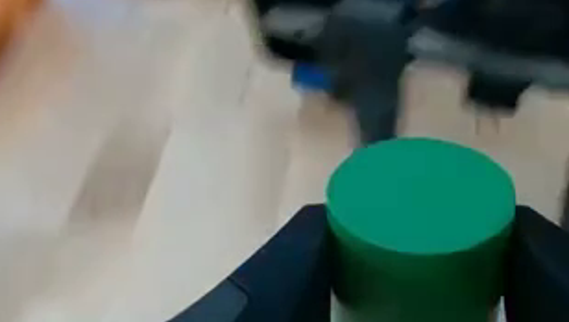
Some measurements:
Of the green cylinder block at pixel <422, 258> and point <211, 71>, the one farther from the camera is point <211, 71>.
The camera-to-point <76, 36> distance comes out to 20.9 in.
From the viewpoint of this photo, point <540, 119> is 18.2 in away.
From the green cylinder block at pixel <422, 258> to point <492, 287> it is 0.7 in.
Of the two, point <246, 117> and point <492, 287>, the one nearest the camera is point <492, 287>.
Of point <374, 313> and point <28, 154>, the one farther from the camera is point <28, 154>.
